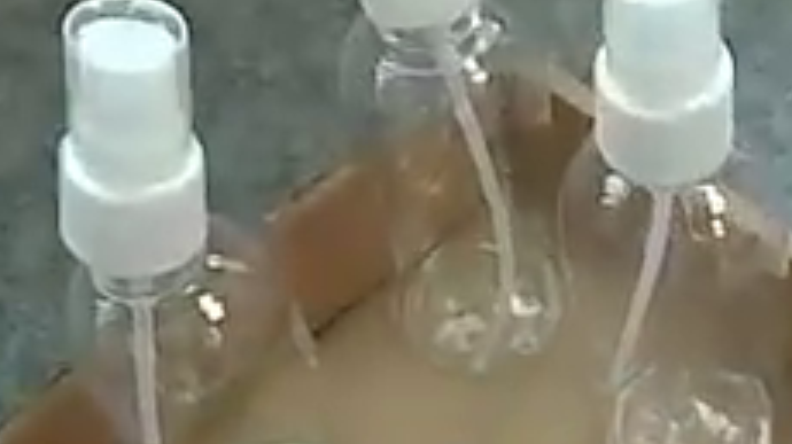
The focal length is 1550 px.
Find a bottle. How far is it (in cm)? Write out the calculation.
Location: (187, 325)
Endpoints: (78, 339), (271, 264)
Span in the image = sqrt((271 - 78)^2 + (339 - 264)^2) = 207 px
True span: about 3.6 cm
Distance from the camera = focal length * true span / span in the image = 1550 * 3.6 / 207 = 27.0 cm
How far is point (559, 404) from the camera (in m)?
0.353
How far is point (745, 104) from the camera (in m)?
0.399
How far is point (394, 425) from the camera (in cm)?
35.5
